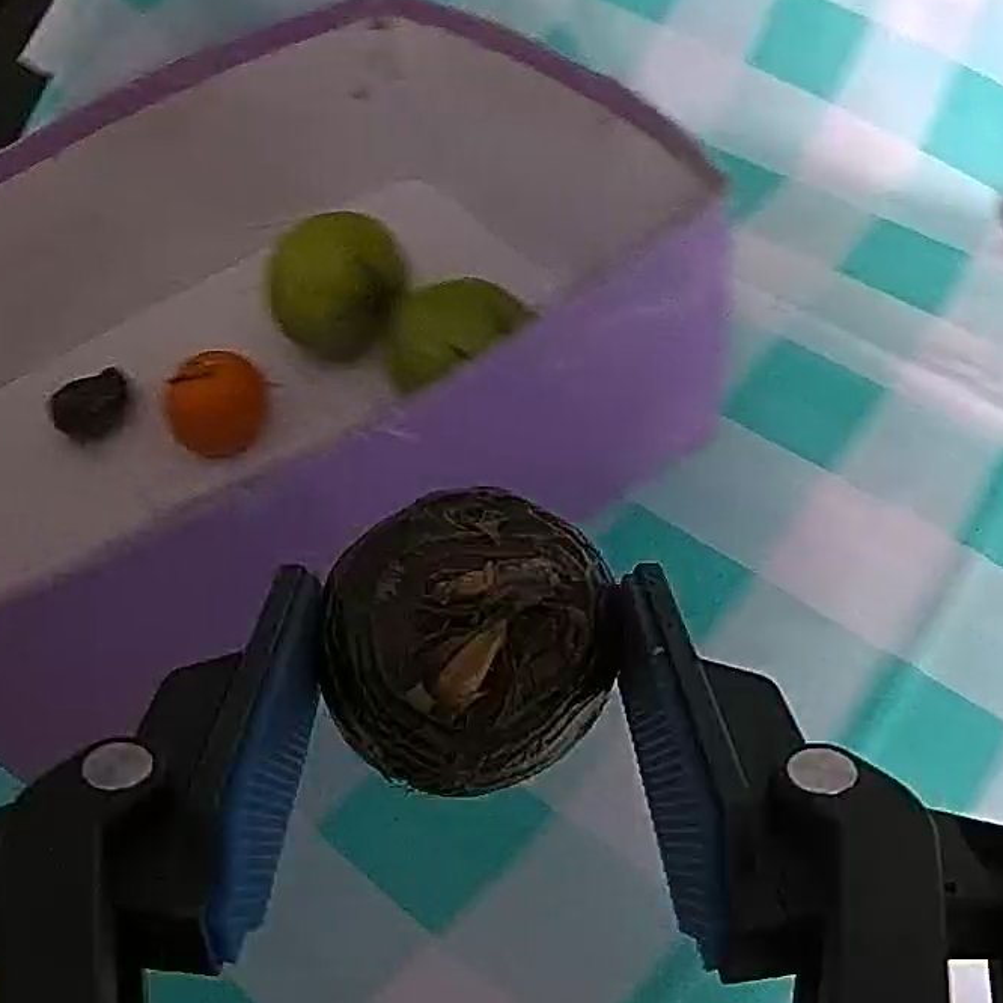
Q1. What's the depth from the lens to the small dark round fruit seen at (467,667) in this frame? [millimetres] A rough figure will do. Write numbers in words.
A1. One hundred millimetres.

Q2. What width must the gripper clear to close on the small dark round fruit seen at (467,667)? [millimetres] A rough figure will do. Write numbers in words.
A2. Thirty-three millimetres.

